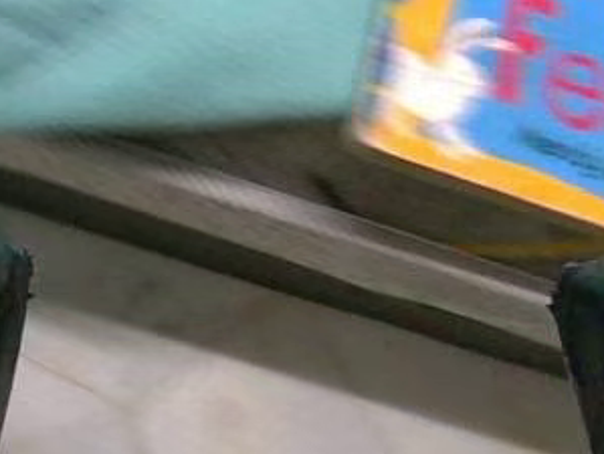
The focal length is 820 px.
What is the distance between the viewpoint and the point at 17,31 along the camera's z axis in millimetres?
236

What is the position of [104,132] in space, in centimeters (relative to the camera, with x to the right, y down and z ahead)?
(-6.2, -3.0, 25.7)

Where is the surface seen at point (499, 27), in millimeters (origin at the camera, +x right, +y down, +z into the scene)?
(60, -61, 260)

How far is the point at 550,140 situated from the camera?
25.8cm

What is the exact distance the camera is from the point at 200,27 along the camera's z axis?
243mm

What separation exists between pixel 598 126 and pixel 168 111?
0.429 ft

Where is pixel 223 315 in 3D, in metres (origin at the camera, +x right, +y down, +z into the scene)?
(-0.065, 0.072, 0.671)

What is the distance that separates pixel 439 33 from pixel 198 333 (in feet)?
1.481

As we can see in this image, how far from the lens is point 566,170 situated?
25.8 centimetres

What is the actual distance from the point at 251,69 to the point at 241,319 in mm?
448

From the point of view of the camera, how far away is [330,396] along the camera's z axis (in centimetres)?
68.6

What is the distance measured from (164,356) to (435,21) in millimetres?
459

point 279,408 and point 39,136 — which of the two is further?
point 279,408

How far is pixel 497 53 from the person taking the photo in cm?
25.9

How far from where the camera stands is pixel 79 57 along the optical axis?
240 mm

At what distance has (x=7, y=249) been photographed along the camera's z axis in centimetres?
8.8

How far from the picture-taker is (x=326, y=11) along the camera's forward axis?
25.1cm

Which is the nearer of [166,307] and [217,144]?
[217,144]

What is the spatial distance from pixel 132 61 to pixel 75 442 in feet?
1.532

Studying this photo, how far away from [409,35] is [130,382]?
0.465 meters
